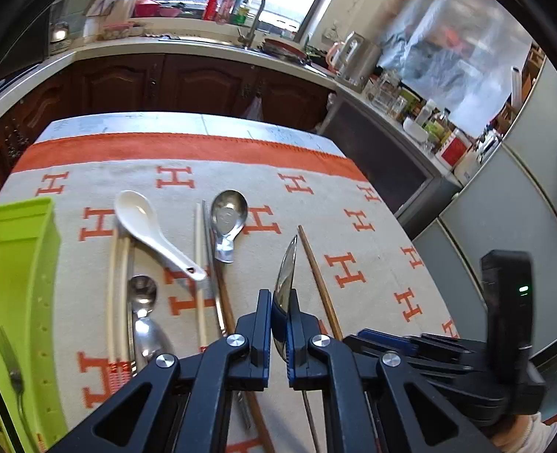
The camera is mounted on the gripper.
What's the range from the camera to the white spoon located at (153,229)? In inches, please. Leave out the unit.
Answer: 7.8
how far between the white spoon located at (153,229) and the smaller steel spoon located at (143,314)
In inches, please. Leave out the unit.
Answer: 3.4
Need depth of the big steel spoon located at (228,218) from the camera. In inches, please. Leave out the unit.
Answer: 9.6
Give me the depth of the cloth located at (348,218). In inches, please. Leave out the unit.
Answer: 13.3
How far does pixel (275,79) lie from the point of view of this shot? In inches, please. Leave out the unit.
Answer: 30.8
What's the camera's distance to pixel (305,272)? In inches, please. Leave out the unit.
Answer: 9.4
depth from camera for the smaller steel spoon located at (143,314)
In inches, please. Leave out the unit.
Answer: 5.7
